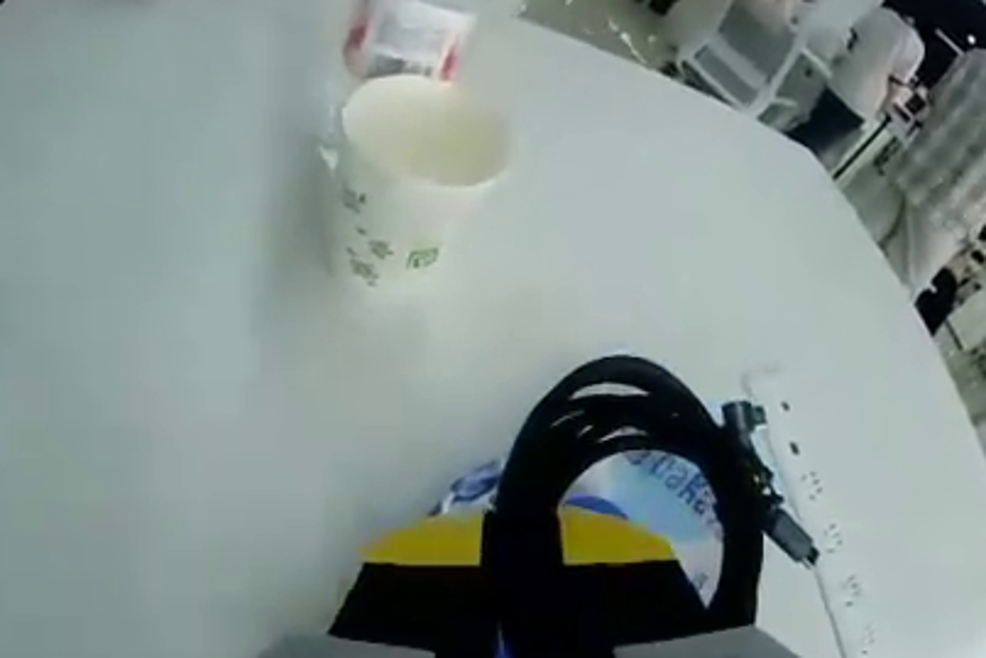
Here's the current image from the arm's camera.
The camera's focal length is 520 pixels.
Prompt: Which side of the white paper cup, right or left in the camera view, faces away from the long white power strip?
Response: left

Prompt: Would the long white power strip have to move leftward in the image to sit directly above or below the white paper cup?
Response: yes

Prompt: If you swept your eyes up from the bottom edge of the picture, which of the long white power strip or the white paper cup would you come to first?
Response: the long white power strip

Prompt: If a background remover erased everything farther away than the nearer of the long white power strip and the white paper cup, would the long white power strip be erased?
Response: yes

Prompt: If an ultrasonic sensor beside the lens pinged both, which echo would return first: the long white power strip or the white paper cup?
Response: the white paper cup

